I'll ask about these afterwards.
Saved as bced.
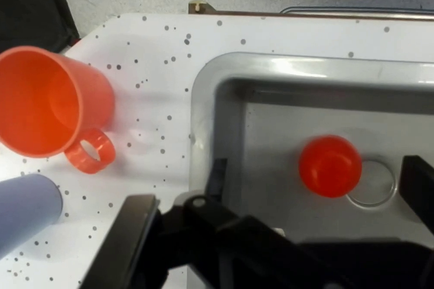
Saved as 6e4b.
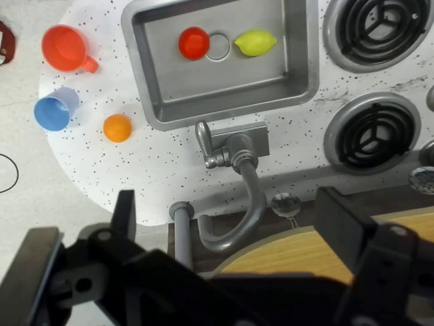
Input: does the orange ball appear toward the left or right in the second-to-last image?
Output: right
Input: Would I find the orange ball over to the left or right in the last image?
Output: left
